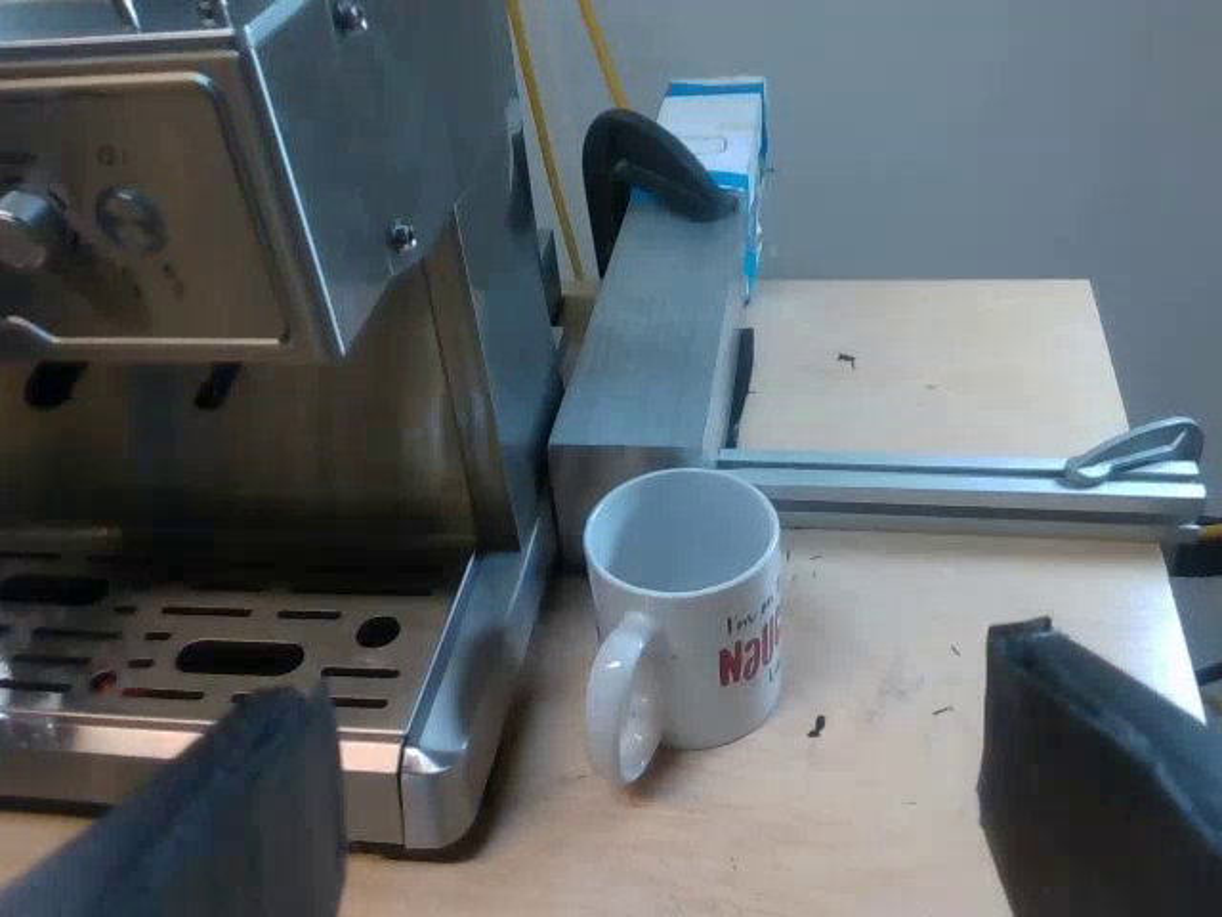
<question>Could you estimate the x, y, z coordinates of the white mug relative to the camera? I'd like them in mm, and the axes are x forward, y left, z up.</question>
<answer>(521, -25, -27)</answer>
